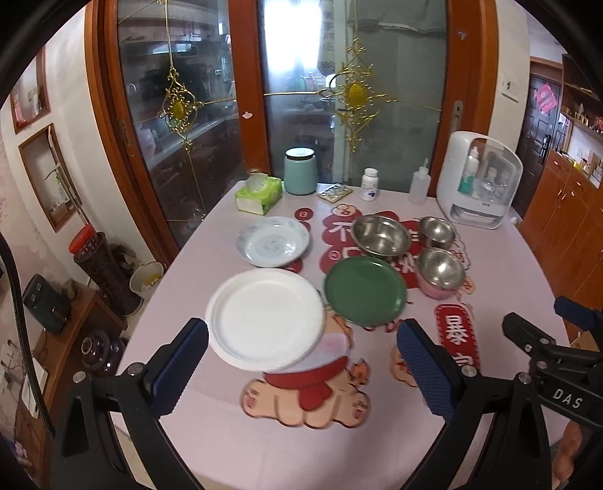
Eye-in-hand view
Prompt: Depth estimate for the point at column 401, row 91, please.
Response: The depth is 54.4 cm.

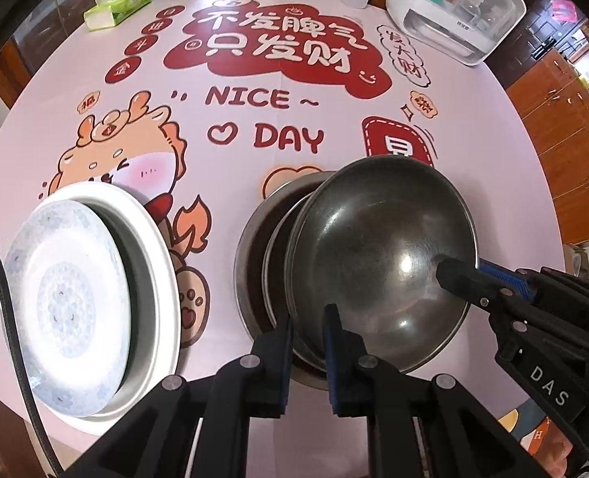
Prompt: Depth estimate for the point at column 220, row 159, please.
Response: The depth is 21.8 cm.

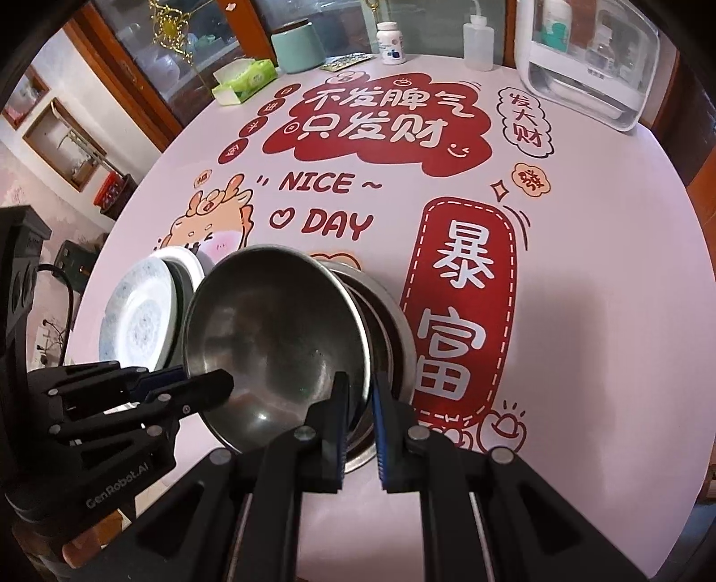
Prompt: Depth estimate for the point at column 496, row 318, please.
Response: The depth is 20.4 cm.

